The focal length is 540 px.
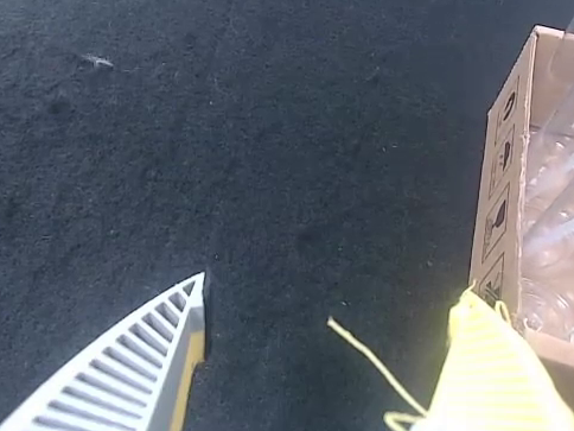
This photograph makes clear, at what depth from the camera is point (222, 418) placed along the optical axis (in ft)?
0.596

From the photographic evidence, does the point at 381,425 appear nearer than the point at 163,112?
Yes

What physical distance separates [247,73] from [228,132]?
0.043 meters

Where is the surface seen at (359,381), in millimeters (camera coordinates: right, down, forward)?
(25, 58, 195)

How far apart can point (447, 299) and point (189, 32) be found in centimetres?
18.9

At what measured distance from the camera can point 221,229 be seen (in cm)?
22.2

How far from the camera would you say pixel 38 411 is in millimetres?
85

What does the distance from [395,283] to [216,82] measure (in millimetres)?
132

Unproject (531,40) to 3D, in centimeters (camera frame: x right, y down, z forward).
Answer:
(10.6, -7.5, 23.6)

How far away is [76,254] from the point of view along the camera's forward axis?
207 millimetres

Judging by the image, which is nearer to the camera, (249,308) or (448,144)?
(249,308)

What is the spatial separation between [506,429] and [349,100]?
8.16 inches

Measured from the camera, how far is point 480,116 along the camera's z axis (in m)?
0.276

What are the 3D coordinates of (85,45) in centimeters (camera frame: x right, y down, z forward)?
(-10.4, -8.8, 27.3)

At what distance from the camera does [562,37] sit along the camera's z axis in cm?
22.9

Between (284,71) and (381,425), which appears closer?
(381,425)

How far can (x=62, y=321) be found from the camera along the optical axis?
0.632ft

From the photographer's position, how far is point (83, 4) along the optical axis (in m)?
0.291

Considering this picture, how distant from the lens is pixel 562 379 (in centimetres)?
14.3

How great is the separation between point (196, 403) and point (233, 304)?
3.7 centimetres
